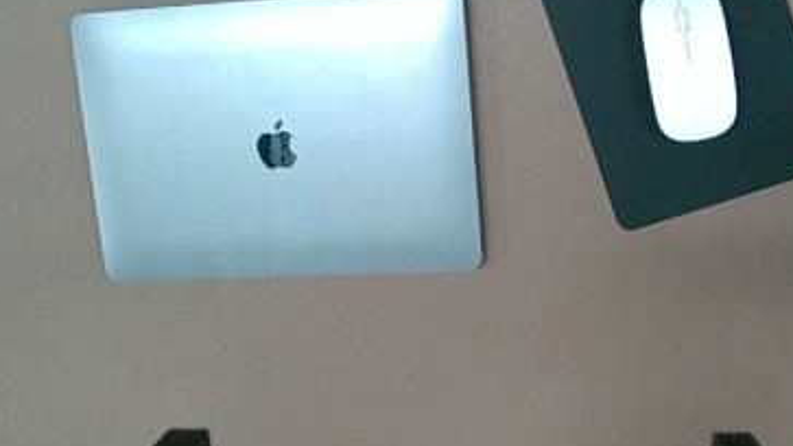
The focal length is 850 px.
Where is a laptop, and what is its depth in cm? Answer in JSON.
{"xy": [285, 136], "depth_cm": 64.0}
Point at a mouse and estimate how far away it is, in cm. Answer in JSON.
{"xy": [693, 90], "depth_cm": 58.4}
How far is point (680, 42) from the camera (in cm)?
57.9
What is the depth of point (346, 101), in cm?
63.0
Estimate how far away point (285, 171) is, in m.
0.644
